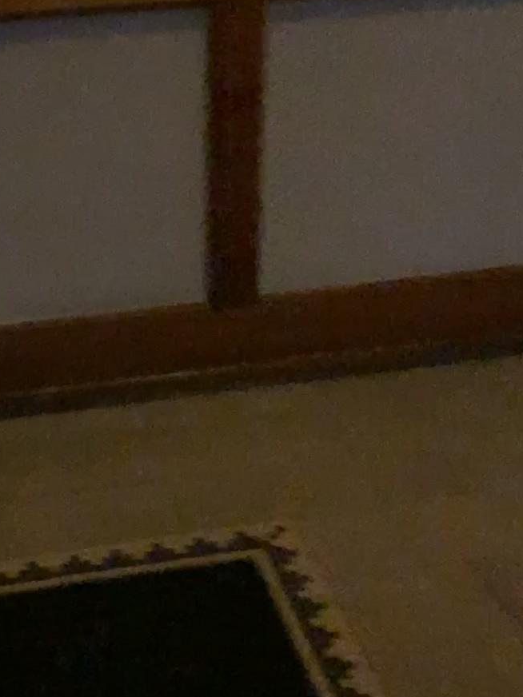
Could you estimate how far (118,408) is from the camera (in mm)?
2849

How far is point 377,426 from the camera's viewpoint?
281 cm

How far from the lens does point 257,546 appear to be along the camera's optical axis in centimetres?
241

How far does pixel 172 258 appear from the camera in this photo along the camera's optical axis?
281cm

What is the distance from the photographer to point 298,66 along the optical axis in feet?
8.80

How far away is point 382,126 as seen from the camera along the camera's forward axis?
280cm

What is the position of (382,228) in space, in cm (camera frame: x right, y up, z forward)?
(27, 27, 291)

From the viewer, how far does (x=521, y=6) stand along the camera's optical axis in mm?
2750

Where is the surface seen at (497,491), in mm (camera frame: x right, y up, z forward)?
(467, -288, 2601)

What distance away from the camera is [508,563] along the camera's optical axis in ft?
7.84

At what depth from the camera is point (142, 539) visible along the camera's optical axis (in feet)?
7.95

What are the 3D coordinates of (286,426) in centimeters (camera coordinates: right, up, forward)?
(5, -17, 280)
